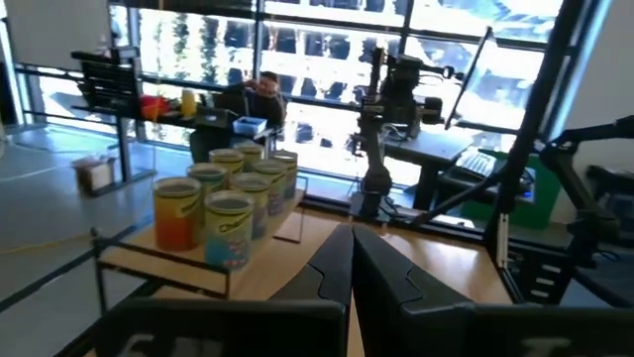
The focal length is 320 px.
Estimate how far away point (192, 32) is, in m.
3.535
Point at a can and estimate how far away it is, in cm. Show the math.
Pixel: (228, 203)
Edge pixels: (205, 229), (252, 230)
Size in the image = √((252 − 205)² + (230 − 229)²) = 47 px
Physical size ≈ 6.4 cm
Distance from the camera = focal length × physical size ÷ size in the image = 320 × 6.4 ÷ 47 = 43.6 cm
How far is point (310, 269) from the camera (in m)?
0.071
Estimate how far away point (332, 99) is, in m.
3.578
